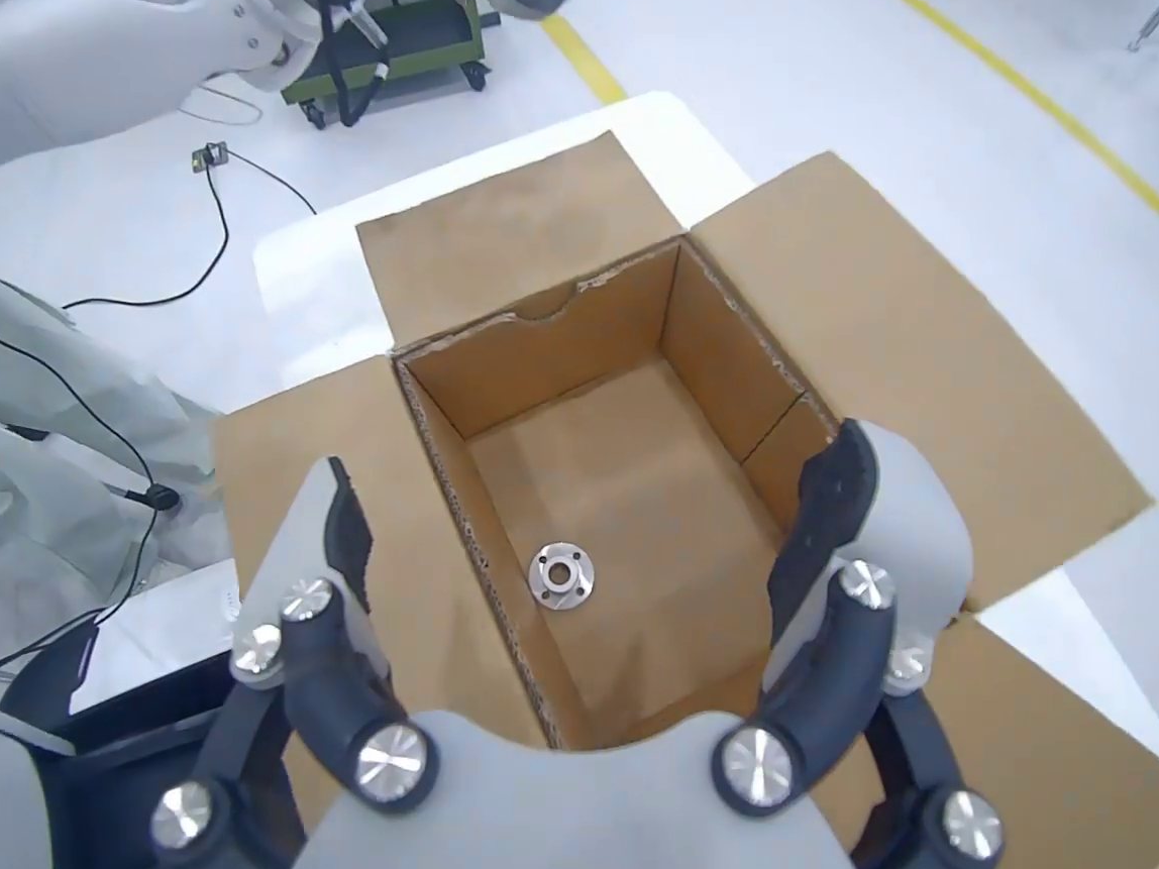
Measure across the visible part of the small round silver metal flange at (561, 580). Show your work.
Real span ≈ 5.6 cm
Edge pixels: (561, 542), (561, 610)
Span in pixels = 610 - 542 = 68 px
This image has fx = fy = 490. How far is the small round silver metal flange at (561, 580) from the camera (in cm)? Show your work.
Depth = focal length · real span / span in pixels = 490 · 5.6 / 68 = 40.4 cm
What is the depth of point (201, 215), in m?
1.406
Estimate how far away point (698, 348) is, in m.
0.416
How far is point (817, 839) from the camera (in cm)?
5.3
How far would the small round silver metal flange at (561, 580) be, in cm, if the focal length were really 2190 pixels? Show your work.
Depth = focal length · real span / span in pixels = 2190 · 5.6 / 68 = 180.4 cm
